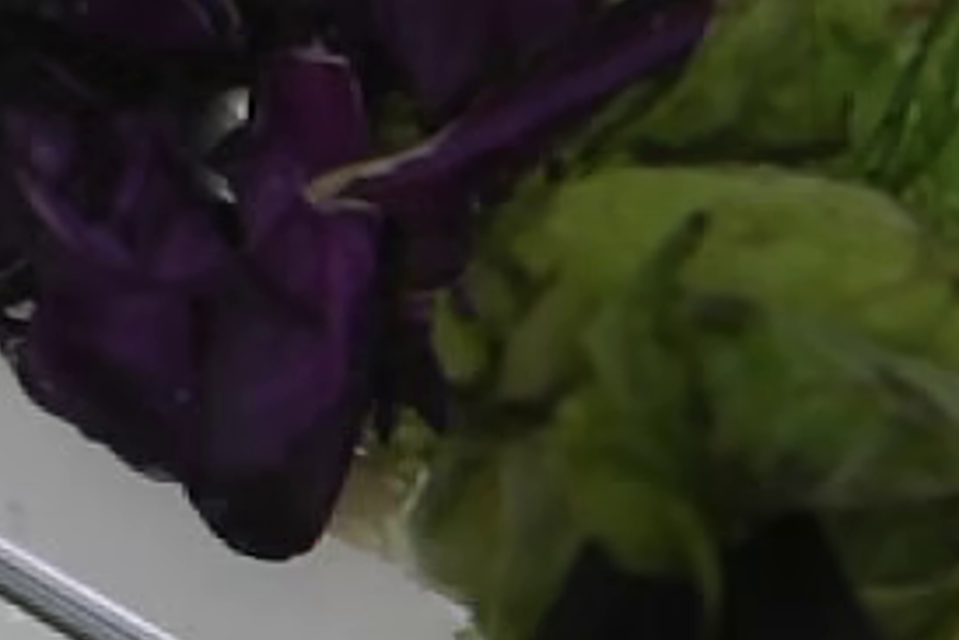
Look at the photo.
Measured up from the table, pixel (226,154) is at 2.0 centimetres.
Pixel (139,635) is 0.0 centimetres above the table.
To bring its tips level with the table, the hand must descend 12.3 centimetres.
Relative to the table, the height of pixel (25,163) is 3.1 centimetres.
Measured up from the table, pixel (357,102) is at 2.4 centimetres.
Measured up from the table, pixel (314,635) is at 0.0 centimetres.
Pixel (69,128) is 2.9 centimetres above the table.
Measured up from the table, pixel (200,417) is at 2.1 centimetres.
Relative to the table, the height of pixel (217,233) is 2.0 centimetres.
